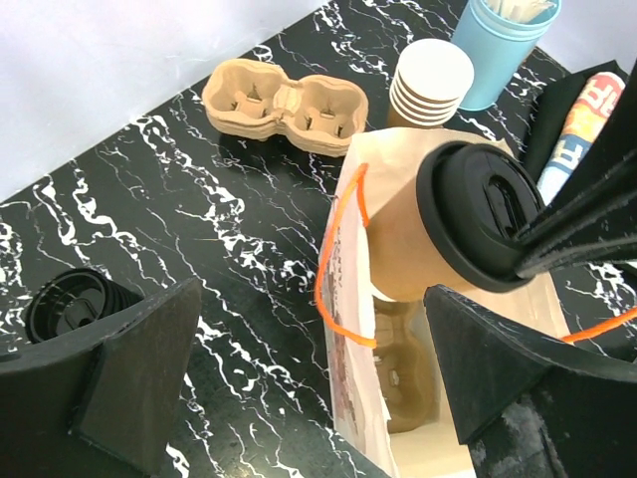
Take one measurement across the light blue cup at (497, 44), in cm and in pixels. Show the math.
Real size ≈ 10.2 cm
Endpoints: (460, 18), (521, 62)
Size in pixels = √((521 − 460)² + (62 − 18)²) = 75 px
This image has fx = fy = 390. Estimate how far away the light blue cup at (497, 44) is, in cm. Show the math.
Distance = focal length × real size / size in pixels = 390 × 10.2 / 75 = 53.0 cm
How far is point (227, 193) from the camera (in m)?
0.535
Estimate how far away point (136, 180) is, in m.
0.533
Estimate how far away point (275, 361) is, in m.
0.467
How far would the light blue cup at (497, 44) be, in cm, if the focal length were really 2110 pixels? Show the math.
Distance = focal length × real size / size in pixels = 2110 × 10.2 / 75 = 287.0 cm
